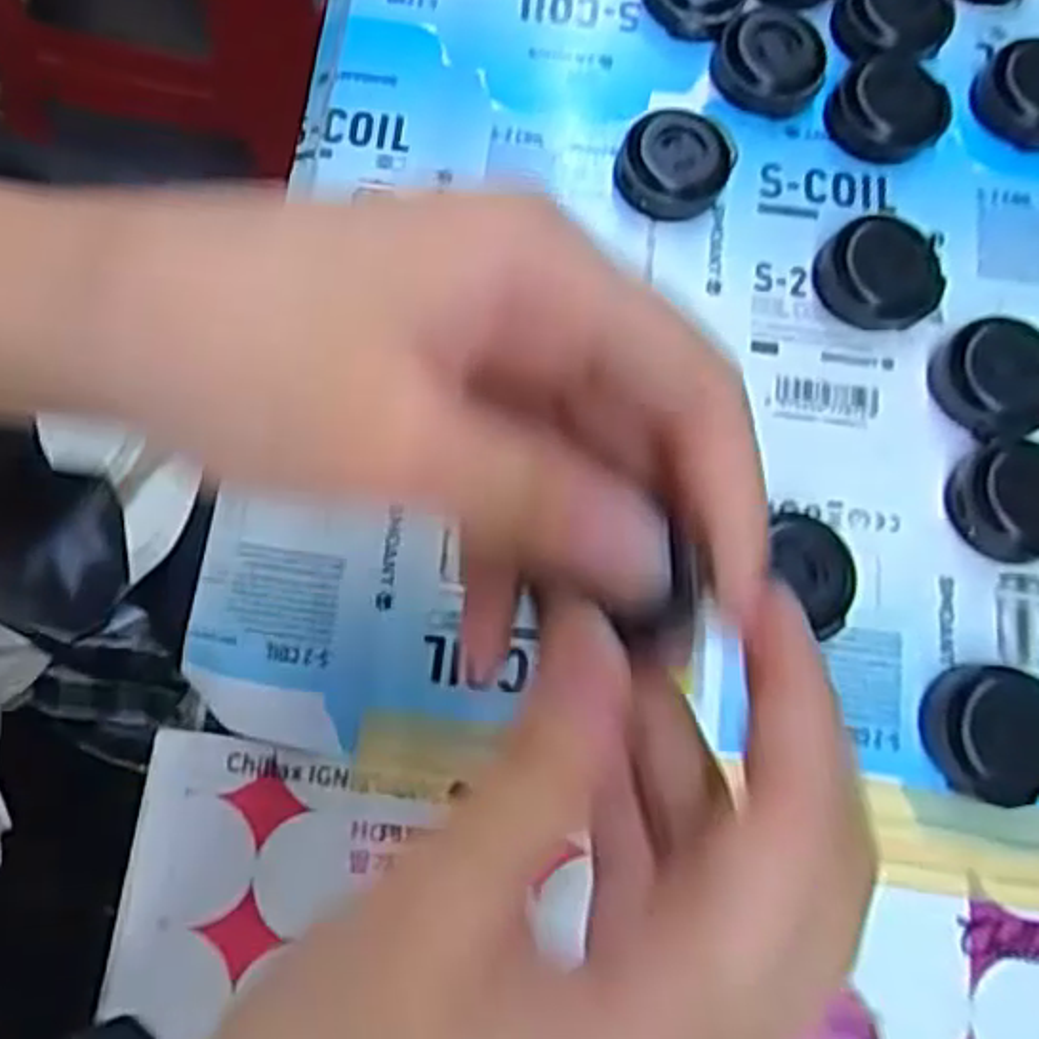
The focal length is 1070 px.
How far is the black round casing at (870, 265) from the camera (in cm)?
28.5
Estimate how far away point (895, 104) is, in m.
0.294
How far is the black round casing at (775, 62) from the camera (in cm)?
30.2
